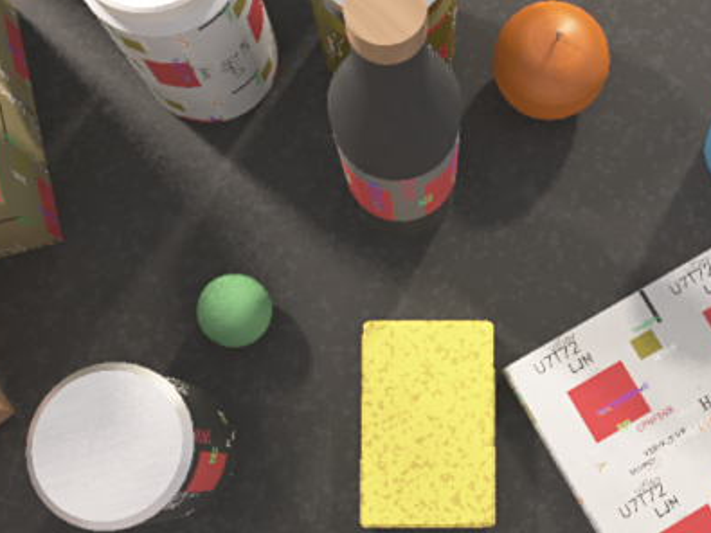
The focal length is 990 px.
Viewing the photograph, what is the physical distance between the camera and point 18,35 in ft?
2.005

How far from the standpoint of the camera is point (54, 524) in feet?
1.820

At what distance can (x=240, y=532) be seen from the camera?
0.546 metres

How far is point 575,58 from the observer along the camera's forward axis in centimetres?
52.6

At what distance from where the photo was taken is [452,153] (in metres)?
0.471

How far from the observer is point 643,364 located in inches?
20.98

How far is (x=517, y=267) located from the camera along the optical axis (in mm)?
564

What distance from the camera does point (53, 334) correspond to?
1.892ft

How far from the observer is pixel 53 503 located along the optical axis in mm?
448
